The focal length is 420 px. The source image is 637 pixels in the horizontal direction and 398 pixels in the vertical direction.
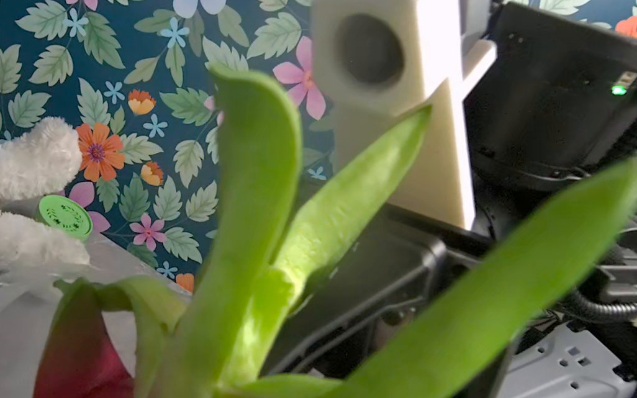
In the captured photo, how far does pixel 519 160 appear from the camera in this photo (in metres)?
0.195

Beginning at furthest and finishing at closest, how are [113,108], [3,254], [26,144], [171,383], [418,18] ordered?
[113,108]
[26,144]
[3,254]
[418,18]
[171,383]

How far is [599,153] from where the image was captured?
8.04 inches

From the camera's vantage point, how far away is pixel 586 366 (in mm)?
422

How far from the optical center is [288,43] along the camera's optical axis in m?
0.569

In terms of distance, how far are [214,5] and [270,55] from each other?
9.4 cm

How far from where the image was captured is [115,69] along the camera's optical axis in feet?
1.737

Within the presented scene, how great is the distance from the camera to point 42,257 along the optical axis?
1.202 ft

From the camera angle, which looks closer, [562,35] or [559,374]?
[562,35]

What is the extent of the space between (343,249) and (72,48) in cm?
55.2

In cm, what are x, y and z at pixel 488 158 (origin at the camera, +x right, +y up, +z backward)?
(6.5, 1.5, -19.4)

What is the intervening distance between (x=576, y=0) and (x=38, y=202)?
2.267ft

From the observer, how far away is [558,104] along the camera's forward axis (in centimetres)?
18.7

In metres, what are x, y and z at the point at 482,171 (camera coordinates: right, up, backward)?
(0.063, 0.010, -0.196)

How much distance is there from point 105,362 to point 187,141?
50.6 cm

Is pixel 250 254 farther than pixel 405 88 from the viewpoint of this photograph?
No

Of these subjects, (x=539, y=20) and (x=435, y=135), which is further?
(x=539, y=20)

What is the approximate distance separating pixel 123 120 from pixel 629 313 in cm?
55.2

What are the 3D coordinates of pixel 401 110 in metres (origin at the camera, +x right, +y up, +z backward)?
(0.021, 0.023, -0.129)

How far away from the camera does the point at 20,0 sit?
1.552ft

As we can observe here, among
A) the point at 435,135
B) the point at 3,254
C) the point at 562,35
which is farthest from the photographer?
the point at 3,254

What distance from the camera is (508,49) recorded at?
0.182 meters

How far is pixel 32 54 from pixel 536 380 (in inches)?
26.31
